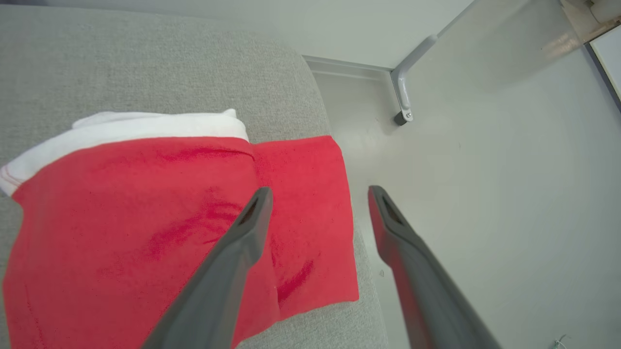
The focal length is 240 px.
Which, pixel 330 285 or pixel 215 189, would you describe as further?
pixel 330 285

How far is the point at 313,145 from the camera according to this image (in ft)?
0.836

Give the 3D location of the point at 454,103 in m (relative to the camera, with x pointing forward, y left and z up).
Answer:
(1.014, -0.616, 0.310)

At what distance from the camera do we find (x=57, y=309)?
0.407 ft

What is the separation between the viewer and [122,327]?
135 millimetres

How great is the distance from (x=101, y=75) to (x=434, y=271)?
0.289m

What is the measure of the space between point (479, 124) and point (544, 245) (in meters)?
0.607

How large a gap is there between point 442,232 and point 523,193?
0.603m

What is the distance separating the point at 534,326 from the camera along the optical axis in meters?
0.865

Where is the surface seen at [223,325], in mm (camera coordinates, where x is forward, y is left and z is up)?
(61, 23, -39)

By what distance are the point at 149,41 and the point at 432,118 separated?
0.942m

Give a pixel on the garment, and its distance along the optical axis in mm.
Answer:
(145, 218), 148 mm

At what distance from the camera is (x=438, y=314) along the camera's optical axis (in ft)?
0.186

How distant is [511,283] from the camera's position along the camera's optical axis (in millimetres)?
886

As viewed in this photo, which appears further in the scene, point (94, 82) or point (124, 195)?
point (94, 82)

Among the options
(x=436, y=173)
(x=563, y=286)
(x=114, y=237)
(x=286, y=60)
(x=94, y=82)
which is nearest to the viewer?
(x=114, y=237)

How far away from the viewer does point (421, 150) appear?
0.868m

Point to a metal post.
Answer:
(403, 92)

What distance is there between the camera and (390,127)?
2.714ft
